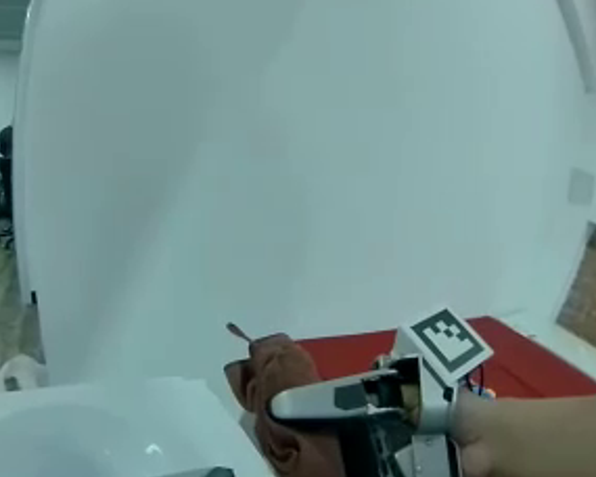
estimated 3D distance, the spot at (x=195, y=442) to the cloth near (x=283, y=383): 8.7 centimeters
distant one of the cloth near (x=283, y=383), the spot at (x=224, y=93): the spot at (x=224, y=93)
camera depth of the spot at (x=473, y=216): 90.1 centimeters
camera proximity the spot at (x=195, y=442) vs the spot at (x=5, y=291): the spot at (x=195, y=442)
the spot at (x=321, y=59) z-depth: 47.3 centimeters
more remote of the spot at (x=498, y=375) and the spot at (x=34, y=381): the spot at (x=34, y=381)
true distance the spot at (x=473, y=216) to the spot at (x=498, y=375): 43.4 centimeters
